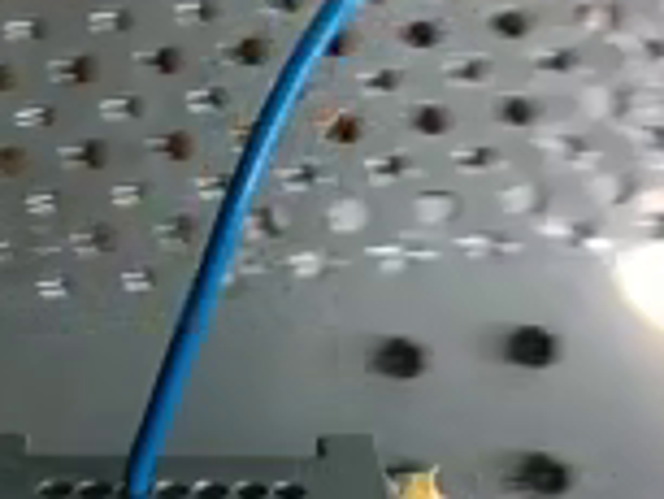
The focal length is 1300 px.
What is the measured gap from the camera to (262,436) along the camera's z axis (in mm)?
306

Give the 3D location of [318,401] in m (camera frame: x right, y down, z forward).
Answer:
(-0.003, 0.036, 0.307)

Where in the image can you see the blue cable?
(266, 149)

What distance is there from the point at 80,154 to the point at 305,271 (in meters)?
0.060

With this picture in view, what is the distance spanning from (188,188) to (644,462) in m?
0.124

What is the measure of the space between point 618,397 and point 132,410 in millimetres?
113

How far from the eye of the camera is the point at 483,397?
0.311 metres

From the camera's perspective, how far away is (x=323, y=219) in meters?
0.307

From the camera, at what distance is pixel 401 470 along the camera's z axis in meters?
0.309

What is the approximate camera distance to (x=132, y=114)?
303 mm

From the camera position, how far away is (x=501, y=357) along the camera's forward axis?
31.2 cm

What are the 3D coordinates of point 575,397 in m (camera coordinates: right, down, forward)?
(0.056, 0.035, 0.314)

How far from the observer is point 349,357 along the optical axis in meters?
0.308

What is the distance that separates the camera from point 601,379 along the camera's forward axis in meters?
0.314

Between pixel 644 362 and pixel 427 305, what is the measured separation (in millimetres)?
52
